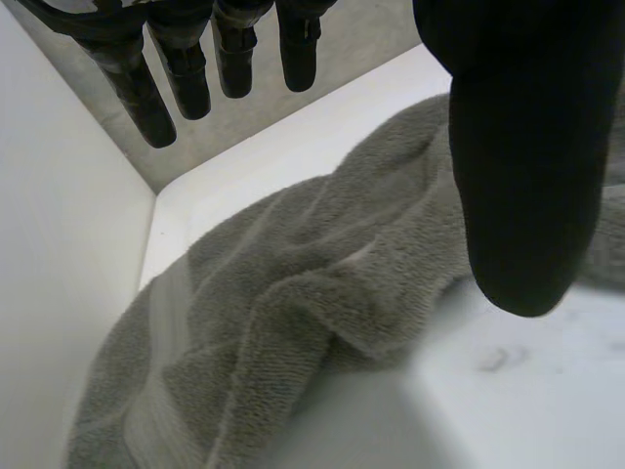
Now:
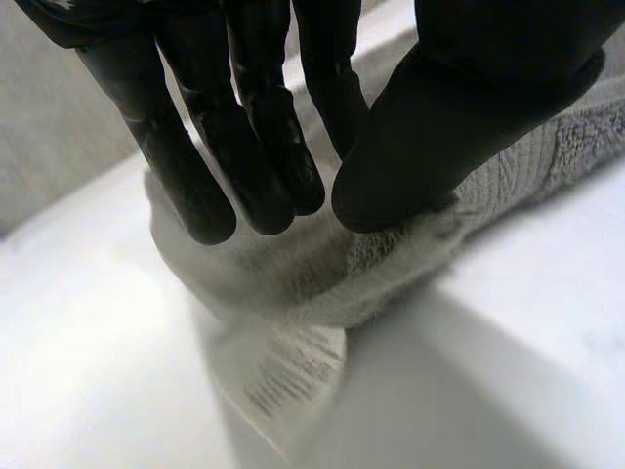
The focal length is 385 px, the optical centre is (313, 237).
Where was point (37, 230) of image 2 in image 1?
[195, 192]
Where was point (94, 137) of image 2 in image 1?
[240, 105]
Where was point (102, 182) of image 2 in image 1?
[247, 150]
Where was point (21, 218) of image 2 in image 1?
[172, 176]
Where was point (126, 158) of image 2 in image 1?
[265, 127]
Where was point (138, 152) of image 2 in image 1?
[276, 122]
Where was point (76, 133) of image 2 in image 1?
[226, 101]
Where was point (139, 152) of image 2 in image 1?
[277, 123]
